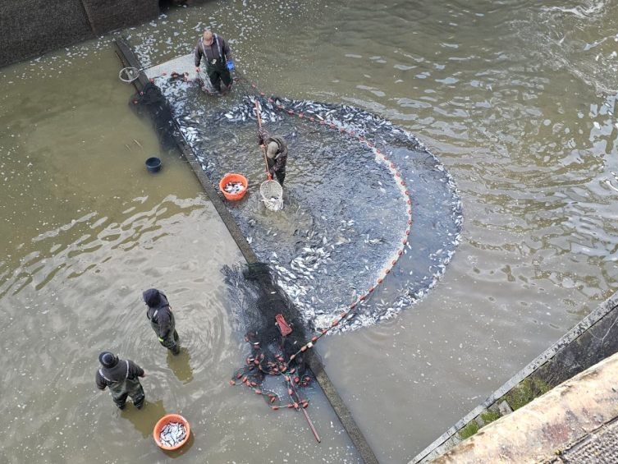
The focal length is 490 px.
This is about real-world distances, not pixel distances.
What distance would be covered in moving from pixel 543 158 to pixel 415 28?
4254 mm

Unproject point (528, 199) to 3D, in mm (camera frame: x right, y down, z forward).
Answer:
(3415, -497, 7682)

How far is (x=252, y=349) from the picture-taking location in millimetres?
6027

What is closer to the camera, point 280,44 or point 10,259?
point 10,259

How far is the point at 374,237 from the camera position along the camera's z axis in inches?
281

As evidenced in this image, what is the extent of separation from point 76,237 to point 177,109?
2.99 meters

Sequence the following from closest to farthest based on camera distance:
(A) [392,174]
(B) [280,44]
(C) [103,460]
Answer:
(C) [103,460] < (A) [392,174] < (B) [280,44]

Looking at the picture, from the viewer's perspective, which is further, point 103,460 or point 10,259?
point 10,259

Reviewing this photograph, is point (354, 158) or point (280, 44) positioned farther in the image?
point (280, 44)

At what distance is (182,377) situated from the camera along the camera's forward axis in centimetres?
587

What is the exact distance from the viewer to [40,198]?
7.59 m

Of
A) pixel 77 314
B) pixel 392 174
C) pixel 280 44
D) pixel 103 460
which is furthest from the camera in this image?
pixel 280 44

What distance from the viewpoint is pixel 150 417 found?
5.58 meters

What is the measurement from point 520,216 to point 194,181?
5.07 metres

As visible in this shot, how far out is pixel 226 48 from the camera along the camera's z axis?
8.60 metres

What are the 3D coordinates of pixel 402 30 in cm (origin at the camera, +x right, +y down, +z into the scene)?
(200, -430, 1058)

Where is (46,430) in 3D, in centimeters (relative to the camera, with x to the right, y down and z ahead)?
(-289, 218, 544)

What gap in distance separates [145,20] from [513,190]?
839 cm

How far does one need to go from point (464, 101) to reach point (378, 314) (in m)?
4.88

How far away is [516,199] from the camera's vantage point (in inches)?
303

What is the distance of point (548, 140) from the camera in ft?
28.0

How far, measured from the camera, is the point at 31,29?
968 centimetres

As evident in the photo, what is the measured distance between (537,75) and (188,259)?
24.7 ft
